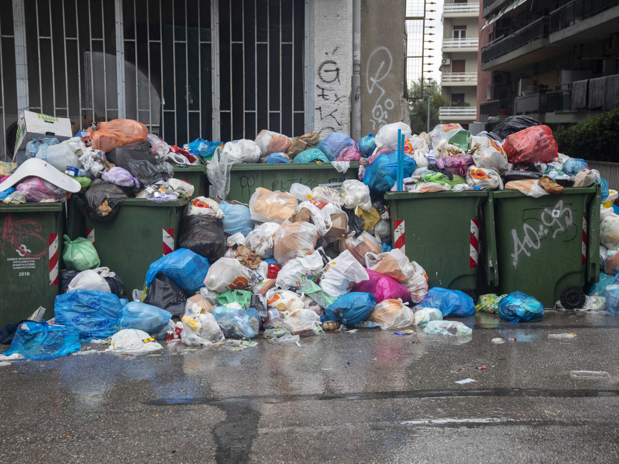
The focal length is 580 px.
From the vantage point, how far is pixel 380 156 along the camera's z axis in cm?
560

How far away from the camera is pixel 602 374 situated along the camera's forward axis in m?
3.67

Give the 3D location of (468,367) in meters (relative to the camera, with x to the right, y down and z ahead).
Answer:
(1.04, 0.89, 3.81)

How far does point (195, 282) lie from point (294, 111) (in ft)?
11.4

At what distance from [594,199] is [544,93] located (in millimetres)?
21909

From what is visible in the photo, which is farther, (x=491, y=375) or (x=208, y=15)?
(x=208, y=15)

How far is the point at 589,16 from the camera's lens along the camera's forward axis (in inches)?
820

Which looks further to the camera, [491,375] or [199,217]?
[199,217]

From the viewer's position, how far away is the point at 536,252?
517cm

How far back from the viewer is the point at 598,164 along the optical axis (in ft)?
44.6

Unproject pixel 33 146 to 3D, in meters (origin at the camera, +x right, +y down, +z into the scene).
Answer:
(-2.61, -0.80, 5.44)

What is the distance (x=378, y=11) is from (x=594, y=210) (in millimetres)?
3966

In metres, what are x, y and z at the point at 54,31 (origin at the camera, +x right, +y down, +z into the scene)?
(-3.14, -2.47, 7.10)

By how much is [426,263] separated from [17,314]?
344 cm

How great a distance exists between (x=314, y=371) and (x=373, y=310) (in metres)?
1.19

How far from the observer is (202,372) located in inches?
146

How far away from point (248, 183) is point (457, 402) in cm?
332

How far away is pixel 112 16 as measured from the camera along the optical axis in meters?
7.12

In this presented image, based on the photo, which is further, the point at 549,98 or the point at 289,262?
the point at 549,98

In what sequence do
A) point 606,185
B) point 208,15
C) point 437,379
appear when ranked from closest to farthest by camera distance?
point 437,379 < point 606,185 < point 208,15

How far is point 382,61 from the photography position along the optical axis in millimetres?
7595

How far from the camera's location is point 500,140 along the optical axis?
6.02 meters

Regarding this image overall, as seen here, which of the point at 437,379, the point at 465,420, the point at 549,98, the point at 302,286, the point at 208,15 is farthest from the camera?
the point at 549,98
